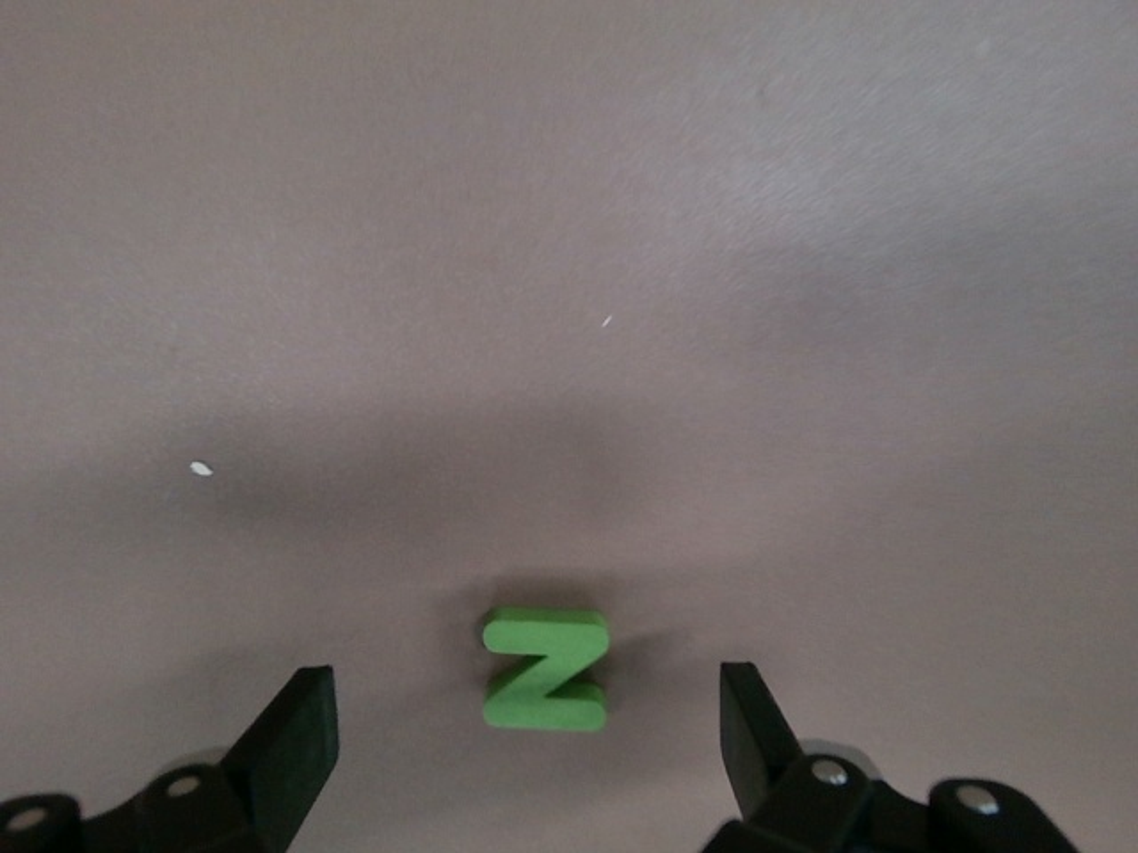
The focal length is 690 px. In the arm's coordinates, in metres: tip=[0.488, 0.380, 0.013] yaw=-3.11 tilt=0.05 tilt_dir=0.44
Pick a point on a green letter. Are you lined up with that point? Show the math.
Green letter: pixel (543, 669)
Where the gripper would land: (532, 655)
Error right in the picture ≈ 0.002 m
Error up in the picture ≈ -0.004 m
Picture right, in the arm's axes = (cos(yaw), sin(yaw)) = (cos(-3.11), sin(-3.11)) = (-1.000, -0.032)
Picture up, in the arm's axes = (-sin(yaw), cos(yaw)) = (0.032, -1.000)
Move = error right * picture right + error up * picture up = 0.002 * (-1.000, -0.032) + (-0.004) * (0.032, -1.000) = (-0.002, 0.004) m
New position = tip + move = (0.488, 0.380) + (-0.002, 0.004) = (0.486, 0.384) m
Length of the move = sqrt((-0.002)^2 + 0.004^2) = 0.004 m
Lined up (within 0.02 m)? 0.004 < 0.02, so yes
